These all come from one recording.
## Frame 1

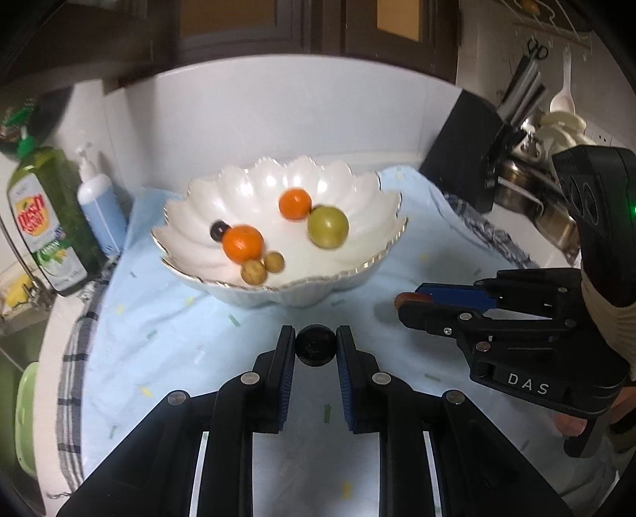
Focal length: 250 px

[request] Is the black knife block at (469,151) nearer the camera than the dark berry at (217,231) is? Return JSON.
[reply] {"estimate": false}
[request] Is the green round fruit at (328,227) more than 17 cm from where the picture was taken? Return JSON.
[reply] {"estimate": true}
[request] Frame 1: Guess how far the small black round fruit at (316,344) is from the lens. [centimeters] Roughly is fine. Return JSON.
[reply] {"estimate_cm": 12}
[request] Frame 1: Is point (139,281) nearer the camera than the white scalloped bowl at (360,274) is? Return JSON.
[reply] {"estimate": false}
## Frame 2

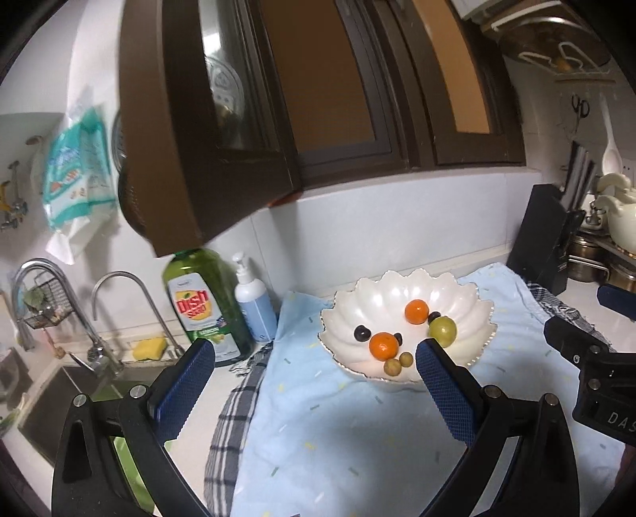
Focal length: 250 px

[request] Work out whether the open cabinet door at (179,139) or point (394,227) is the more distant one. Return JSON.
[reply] {"estimate": "point (394,227)"}
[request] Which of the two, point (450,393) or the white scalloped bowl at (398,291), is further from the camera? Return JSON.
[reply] {"estimate": "white scalloped bowl at (398,291)"}
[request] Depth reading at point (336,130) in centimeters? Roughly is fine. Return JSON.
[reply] {"estimate_cm": 52}
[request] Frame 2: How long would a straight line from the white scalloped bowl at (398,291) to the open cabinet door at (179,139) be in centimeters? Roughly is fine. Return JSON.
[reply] {"estimate_cm": 45}
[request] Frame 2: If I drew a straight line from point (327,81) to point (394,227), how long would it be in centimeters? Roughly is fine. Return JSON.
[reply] {"estimate_cm": 40}
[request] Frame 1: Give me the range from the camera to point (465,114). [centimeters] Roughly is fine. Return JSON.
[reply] {"estimate_cm": 31}
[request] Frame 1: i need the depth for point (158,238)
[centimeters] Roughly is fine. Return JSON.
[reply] {"estimate_cm": 22}
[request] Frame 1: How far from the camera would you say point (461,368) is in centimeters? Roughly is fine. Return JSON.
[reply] {"estimate_cm": 18}
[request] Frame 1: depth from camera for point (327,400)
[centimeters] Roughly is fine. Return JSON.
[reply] {"estimate_cm": 17}
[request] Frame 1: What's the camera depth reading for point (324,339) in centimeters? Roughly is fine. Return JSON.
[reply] {"estimate_cm": 12}
